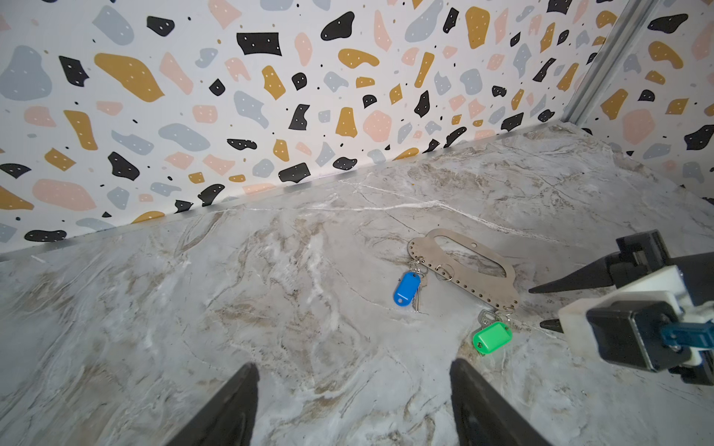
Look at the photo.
### From the camera's view, if the gripper moved a little leftward, would the space between it and the blue tag at (405,293) get larger or smaller?
A. smaller
B. larger
B. larger

### From the camera's perspective, should a hand pushing the blue tag at (405,293) sideways away from the gripper start on its left or right side?
A. right
B. left
B. left

